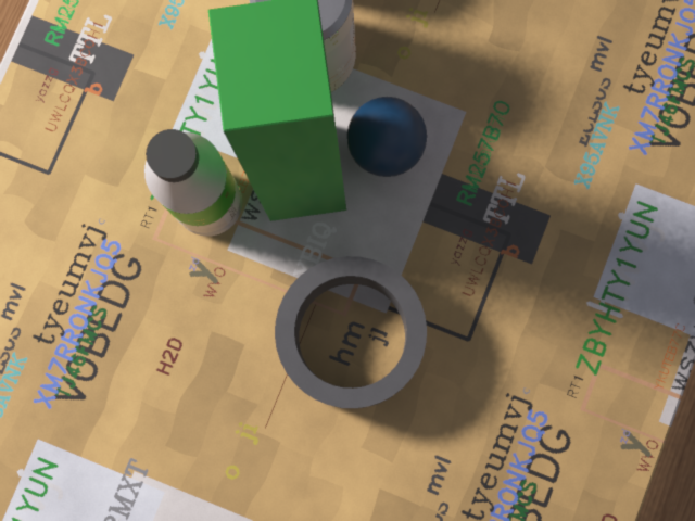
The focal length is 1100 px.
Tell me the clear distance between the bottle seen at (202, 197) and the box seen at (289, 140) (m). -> 0.02 m
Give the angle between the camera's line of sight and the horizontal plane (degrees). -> 82 deg
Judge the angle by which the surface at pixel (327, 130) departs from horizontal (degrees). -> 90 deg
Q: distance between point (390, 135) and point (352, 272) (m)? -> 0.10 m
